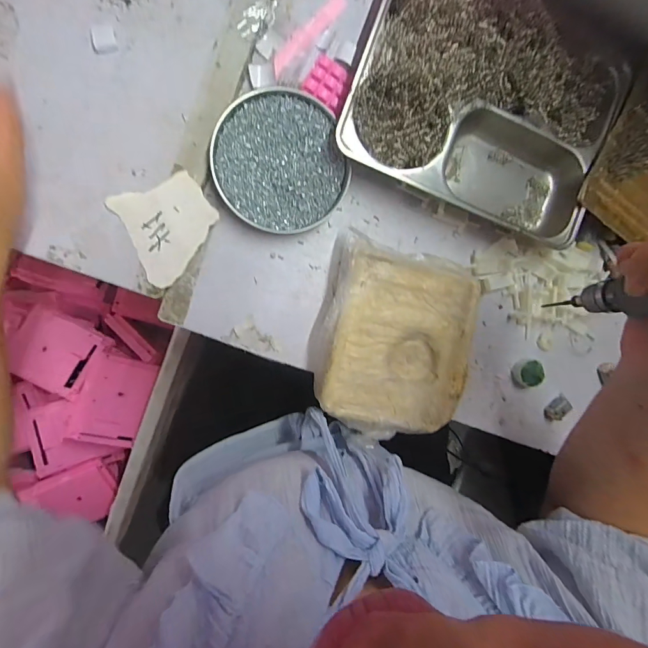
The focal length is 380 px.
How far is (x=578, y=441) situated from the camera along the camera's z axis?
1.154 ft

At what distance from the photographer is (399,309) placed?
413mm

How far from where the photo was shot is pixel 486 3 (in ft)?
1.229

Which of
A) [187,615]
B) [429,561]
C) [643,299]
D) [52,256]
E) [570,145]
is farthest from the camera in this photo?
[570,145]

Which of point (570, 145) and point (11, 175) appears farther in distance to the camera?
point (570, 145)

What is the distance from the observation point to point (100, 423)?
27.01 inches

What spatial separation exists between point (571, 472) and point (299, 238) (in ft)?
1.163

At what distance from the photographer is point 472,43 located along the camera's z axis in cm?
35.9

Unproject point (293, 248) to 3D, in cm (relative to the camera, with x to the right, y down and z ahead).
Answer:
(-3.3, -8.2, 41.3)

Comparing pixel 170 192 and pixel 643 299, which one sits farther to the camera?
pixel 170 192

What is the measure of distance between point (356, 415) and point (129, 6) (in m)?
0.457

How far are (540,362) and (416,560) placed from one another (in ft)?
1.031

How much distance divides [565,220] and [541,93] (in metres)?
0.135

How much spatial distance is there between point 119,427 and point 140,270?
17.62 inches

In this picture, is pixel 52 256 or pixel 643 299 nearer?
pixel 643 299

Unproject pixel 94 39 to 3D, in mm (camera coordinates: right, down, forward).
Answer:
(-214, -266, 357)

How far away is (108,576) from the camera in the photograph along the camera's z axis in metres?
0.268

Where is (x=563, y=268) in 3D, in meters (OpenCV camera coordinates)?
(0.288, -0.066, 0.459)

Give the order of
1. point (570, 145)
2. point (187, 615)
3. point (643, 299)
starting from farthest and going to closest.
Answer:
point (570, 145) → point (643, 299) → point (187, 615)

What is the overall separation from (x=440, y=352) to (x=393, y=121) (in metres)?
0.243

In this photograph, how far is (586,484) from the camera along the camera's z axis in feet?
1.140

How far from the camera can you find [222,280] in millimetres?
406

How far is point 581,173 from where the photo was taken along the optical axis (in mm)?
419
